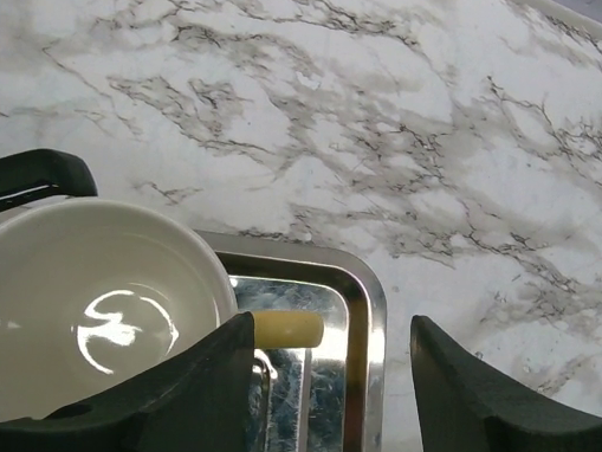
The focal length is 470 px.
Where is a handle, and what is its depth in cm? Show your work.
Location: (6, 183)
Edges: (19, 154), (31, 201)
Apparent size = √((31 - 19)² + (201 - 154)²) = 49 px
Physical size ≈ 1.5 cm
Depth = focal length · physical size / apparent size = 470 · 1.5 / 49 = 14.4 cm
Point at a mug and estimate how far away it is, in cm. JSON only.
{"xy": [92, 290], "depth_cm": 15.6}
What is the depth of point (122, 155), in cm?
24.3
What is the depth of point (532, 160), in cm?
35.3
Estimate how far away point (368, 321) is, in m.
0.27
